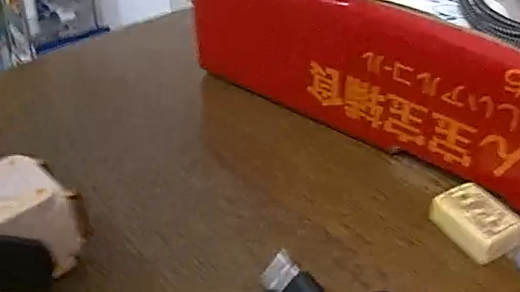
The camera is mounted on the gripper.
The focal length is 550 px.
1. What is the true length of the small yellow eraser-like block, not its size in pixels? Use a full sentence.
Measured end to end, the small yellow eraser-like block is approximately 3.6 cm.
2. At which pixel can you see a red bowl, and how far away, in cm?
I don't see the red bowl anywhere in the frame.
